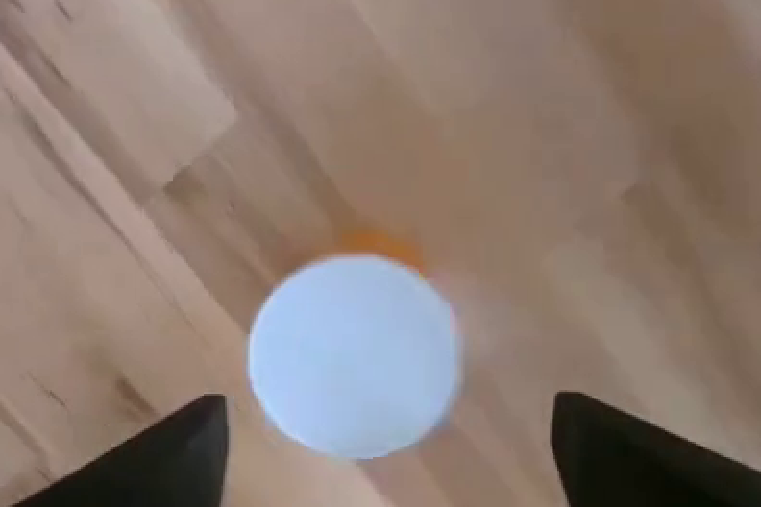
### To pick up the white cap at [354, 333], how wide is it across?
[1] 27 mm [2] 42 mm
2

### Say the depth of the white cap at [354, 333].
[1] 123 mm [2] 77 mm [3] 196 mm [4] 314 mm
1

